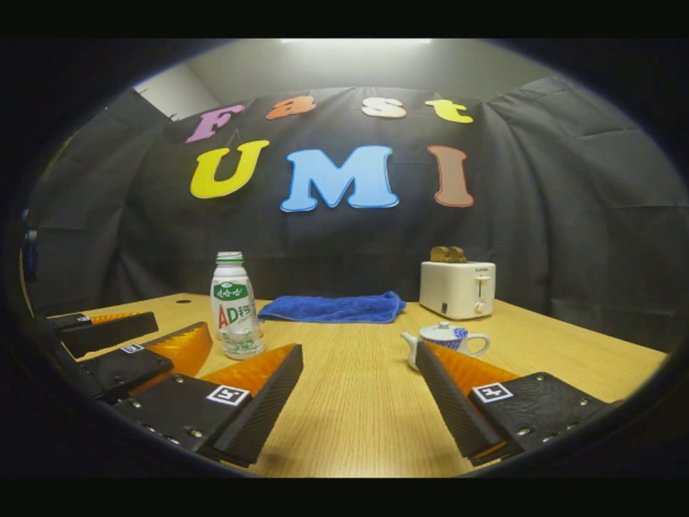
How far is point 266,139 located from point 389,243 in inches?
24.93

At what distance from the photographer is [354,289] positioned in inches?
25.14

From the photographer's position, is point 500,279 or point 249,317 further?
point 500,279

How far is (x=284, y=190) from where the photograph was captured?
0.641 metres

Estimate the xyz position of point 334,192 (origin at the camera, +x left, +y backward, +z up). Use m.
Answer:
(0.029, -0.634, 0.227)

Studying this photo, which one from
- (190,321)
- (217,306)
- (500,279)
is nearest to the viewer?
(217,306)

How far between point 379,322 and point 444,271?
199 mm

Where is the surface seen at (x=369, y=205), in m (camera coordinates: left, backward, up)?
(-0.075, -0.630, 0.182)

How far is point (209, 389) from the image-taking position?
0.201ft

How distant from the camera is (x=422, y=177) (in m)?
0.625

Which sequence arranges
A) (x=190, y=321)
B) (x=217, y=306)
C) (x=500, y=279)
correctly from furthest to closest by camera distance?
(x=500, y=279) > (x=190, y=321) > (x=217, y=306)

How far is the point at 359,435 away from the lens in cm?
11.5

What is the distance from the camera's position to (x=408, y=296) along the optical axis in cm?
63.2

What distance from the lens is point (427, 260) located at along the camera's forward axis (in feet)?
2.054

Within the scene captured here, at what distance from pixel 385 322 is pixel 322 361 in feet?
0.692

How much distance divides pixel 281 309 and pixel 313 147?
0.594 metres

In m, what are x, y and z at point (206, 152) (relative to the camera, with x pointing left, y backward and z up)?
(0.551, -0.615, 0.506)

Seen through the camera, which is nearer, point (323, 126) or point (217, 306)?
point (217, 306)

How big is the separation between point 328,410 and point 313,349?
0.502 feet

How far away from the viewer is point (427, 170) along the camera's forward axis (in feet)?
2.047

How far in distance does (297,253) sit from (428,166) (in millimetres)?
541

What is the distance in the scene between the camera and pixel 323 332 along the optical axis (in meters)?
0.387
